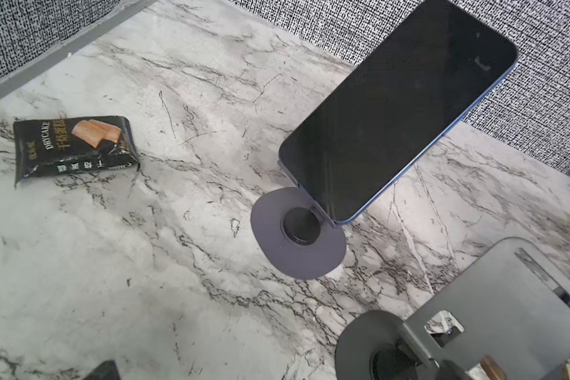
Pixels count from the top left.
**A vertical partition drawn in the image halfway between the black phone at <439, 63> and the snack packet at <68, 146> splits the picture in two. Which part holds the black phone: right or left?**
right

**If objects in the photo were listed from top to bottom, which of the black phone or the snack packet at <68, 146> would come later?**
the snack packet

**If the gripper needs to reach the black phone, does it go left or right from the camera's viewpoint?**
right

